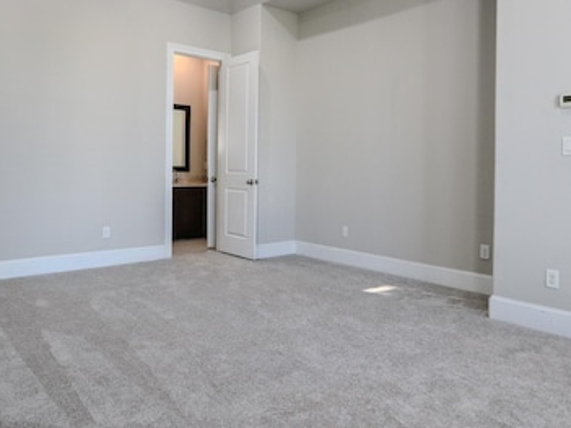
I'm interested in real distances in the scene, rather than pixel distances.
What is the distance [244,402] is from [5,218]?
10.9ft

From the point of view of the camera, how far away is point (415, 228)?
4.64m

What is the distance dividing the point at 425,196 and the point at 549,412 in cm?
255

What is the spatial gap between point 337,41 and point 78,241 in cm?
355

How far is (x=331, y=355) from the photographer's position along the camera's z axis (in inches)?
109

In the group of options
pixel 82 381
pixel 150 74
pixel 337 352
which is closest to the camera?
pixel 82 381

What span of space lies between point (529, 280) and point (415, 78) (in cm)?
214

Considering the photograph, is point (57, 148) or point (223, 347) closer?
point (223, 347)

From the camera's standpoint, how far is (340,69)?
5.21 metres

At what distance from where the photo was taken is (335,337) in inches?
121

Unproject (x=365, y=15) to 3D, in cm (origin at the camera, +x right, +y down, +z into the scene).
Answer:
(84, -211, 489)

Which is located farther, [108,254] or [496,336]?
[108,254]

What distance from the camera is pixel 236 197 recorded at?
565 centimetres

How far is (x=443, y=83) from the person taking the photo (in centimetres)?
432

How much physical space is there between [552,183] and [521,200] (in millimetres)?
227

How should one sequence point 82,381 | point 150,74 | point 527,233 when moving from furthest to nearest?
point 150,74 → point 527,233 → point 82,381

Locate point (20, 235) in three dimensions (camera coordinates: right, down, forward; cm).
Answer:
(-255, 19, 439)

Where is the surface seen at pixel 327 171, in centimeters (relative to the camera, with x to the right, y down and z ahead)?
(48, -51, 547)

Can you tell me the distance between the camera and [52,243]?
461 centimetres

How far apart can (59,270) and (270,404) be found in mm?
3301

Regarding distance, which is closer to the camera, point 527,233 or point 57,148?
point 527,233

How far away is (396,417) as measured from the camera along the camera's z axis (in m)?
2.11

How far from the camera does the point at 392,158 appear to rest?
4.79 meters
